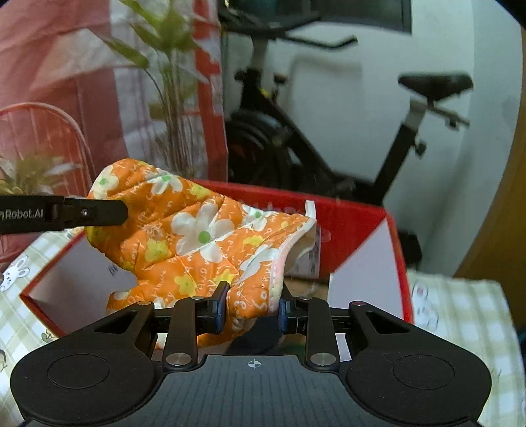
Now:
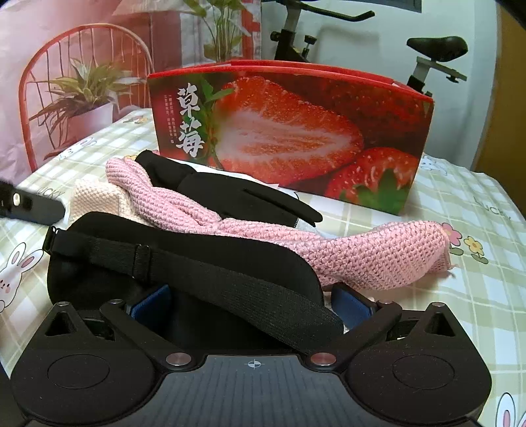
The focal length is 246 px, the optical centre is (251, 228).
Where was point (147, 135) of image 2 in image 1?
hidden
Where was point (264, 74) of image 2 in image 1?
hidden
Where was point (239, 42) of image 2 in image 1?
[193, 92]
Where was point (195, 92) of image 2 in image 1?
hidden
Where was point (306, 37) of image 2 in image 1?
[276, 77]
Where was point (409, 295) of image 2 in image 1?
out of view
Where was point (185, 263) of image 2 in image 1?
out of view
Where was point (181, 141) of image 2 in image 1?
hidden
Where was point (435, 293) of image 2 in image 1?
out of view
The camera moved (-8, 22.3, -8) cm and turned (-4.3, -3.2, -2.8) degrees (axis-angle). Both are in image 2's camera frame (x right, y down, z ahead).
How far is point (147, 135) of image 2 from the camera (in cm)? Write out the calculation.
In image 1: hidden, so can't triangulate
Depth by eye ≈ 42.3 cm
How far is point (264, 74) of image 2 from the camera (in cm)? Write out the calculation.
In image 1: hidden, so can't triangulate
Depth by eye ≈ 19.3 cm
